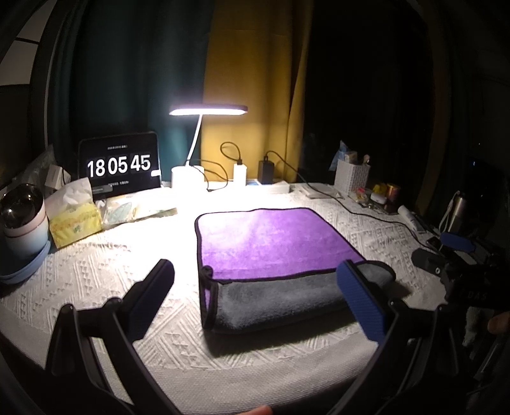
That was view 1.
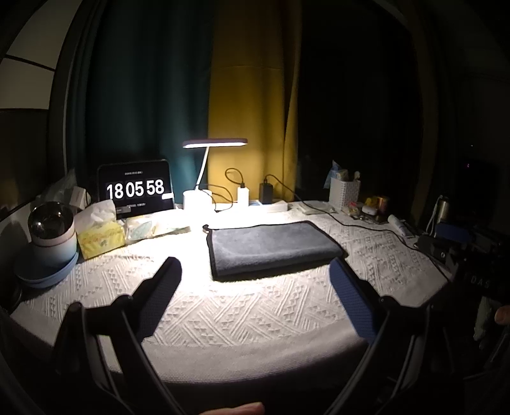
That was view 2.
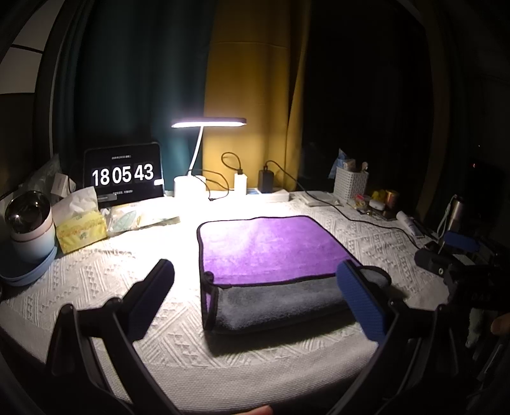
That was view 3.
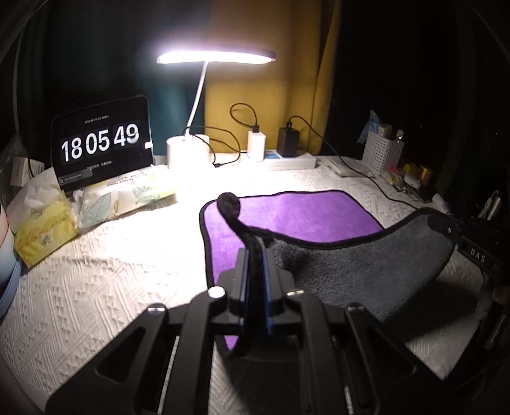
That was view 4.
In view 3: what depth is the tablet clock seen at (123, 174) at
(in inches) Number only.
17.9
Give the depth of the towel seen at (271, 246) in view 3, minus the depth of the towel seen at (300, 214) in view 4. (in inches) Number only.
2.9
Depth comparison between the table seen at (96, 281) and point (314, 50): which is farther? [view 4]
point (314, 50)
